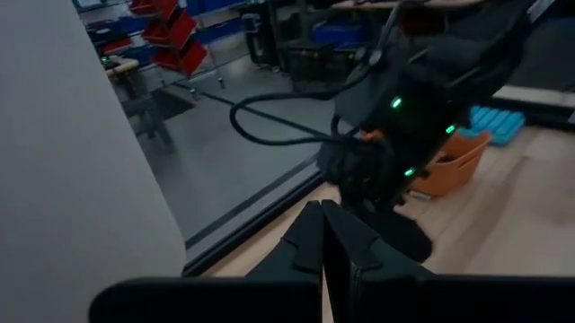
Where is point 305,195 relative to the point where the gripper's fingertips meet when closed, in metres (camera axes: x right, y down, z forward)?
(0.019, 0.039, 0.438)

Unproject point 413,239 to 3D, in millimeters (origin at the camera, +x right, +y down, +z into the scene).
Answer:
(115, 69, 267)

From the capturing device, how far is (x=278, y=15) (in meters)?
3.37

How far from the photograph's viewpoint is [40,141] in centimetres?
14.7

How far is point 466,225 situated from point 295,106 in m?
2.63

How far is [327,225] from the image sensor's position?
0.274 ft

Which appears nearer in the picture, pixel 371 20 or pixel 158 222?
pixel 158 222

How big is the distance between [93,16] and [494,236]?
444.0cm

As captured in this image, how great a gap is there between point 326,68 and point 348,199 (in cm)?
269.9

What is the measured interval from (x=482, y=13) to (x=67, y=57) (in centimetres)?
35.0

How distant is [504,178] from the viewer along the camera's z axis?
1.606 feet

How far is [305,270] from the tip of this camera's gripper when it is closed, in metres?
0.05

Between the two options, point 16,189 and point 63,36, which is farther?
point 63,36

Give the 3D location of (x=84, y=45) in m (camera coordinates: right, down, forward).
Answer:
(-0.130, -0.076, 0.183)

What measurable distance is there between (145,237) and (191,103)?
362.1cm

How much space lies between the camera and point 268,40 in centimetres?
374.6

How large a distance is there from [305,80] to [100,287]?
120.56 inches

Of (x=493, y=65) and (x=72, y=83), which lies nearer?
(x=72, y=83)

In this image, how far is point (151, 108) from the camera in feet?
7.98

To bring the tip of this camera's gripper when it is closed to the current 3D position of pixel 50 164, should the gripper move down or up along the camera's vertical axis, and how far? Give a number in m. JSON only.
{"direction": "up", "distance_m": 0.019}

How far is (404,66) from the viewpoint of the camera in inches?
9.60

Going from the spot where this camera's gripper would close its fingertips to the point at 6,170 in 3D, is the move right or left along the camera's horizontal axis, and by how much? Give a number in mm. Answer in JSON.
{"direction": "left", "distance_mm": 141}

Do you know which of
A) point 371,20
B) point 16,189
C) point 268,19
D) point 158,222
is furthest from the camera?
point 268,19

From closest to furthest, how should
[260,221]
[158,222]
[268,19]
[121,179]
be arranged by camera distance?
[121,179] → [158,222] → [260,221] → [268,19]

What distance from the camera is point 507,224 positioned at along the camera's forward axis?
16.33 inches

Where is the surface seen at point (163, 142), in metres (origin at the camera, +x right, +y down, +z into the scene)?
(-1.182, -0.205, 2.712)

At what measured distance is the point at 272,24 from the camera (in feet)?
11.42
